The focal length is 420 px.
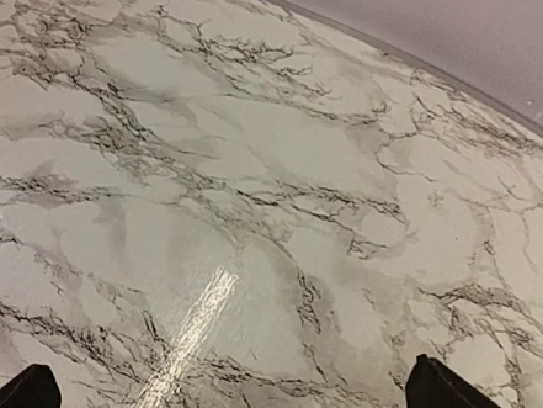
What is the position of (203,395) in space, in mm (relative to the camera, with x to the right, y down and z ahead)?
(-38, 114, 234)

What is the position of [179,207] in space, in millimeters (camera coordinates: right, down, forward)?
(-64, 3, 290)

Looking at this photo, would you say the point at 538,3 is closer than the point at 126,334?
No

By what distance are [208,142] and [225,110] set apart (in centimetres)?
3.6

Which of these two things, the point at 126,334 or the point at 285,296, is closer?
the point at 126,334

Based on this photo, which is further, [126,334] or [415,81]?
[415,81]

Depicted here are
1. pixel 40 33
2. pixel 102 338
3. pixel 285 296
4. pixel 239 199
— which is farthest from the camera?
pixel 40 33

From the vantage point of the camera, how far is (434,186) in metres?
0.335

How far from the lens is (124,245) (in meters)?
0.270

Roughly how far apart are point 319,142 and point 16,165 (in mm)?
240

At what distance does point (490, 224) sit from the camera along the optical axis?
1.073 feet

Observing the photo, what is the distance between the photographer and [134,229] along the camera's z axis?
27.6cm

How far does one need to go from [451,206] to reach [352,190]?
8.7 centimetres

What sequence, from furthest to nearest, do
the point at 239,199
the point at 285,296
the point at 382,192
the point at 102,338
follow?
the point at 382,192
the point at 239,199
the point at 285,296
the point at 102,338

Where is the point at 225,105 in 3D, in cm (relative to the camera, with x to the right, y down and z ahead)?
(-3.7, -8.1, 34.1)

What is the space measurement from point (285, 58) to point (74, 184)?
220 mm

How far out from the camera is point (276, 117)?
0.343 metres

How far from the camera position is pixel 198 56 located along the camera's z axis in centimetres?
36.5

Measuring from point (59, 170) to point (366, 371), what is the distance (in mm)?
257

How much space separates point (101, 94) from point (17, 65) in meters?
0.099

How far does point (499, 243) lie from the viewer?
12.57 inches

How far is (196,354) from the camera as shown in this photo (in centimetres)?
24.5

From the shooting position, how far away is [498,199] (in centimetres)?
34.2
